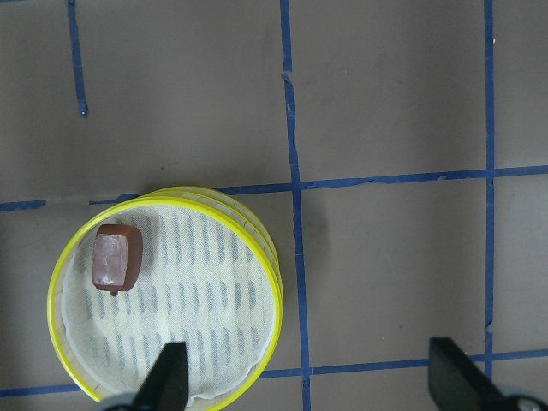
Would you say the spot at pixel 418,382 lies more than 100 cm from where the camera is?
No
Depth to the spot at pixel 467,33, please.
Roughly 46.0 cm from the viewpoint.
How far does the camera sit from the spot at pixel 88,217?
Maybe 48.0 cm.
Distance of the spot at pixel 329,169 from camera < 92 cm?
Yes
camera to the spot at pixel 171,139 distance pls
That's 47.0 cm.
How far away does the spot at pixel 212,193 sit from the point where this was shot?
Looks like 44.2 cm.
